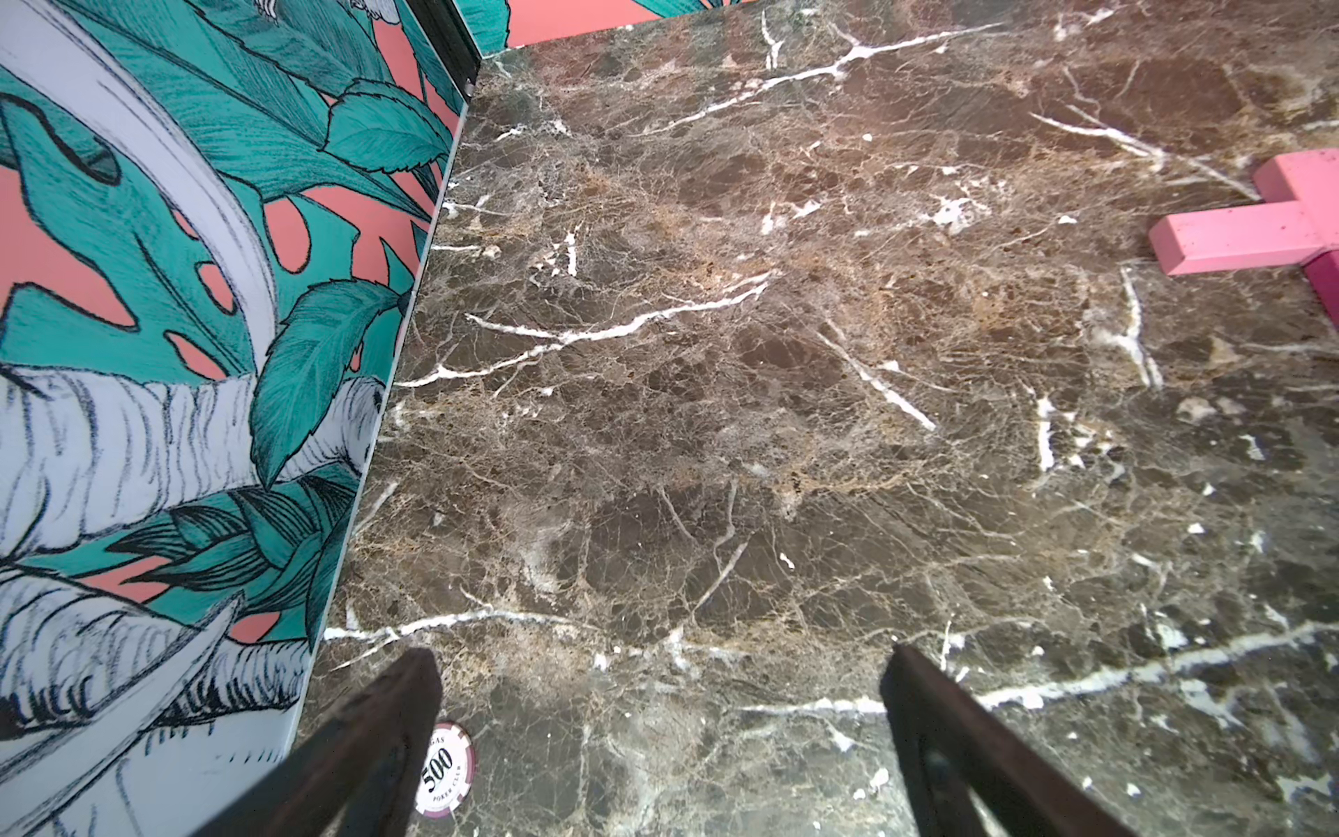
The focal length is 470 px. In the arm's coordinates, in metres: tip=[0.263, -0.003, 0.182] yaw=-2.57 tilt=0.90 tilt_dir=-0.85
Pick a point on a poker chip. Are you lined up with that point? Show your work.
Poker chip: at (448, 765)
Spot straight below the gripper: (720, 646)
Error right in the image ≈ -0.149 m
Error up in the image ≈ -0.055 m
Image right, in the arm's axes = (cos(yaw), sin(yaw)) = (cos(-2.57), sin(-2.57)) = (-0.841, -0.541)
Image up, in the arm's axes = (-sin(yaw), cos(yaw)) = (0.541, -0.841)
Move = error right × image right + error up × image up = -0.149 × (-0.841, -0.541) + (-0.055) × (0.541, -0.841) = (0.096, 0.127) m
Target = tip + move = (0.263, -0.003) + (0.096, 0.127) = (0.359, 0.124) m
Length of the move = √(0.096² + 0.127²) = 0.159 m
Lined up (within 0.02 m)? 0.159 ≥ 0.02, so no
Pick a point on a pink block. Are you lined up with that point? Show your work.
Pink block: at (1201, 234)
Spot straight below the gripper: (720, 646)
Error right in the image ≈ 0.276 m
Error up in the image ≈ 0.189 m
Image right, in the arm's axes = (cos(yaw), sin(yaw)) = (cos(-2.57), sin(-2.57)) = (-0.841, -0.541)
Image up, in the arm's axes = (-sin(yaw), cos(yaw)) = (0.541, -0.841)
Move = error right × image right + error up × image up = 0.276 × (-0.841, -0.541) + 0.189 × (0.541, -0.841) = (-0.130, -0.308) m
Target = tip + move = (0.263, -0.003) + (-0.130, -0.308) = (0.133, -0.311) m
Length of the move = √((-0.130)² + (-0.308)²) = 0.334 m
Lined up (within 0.02 m)? 0.334 ≥ 0.02, so no
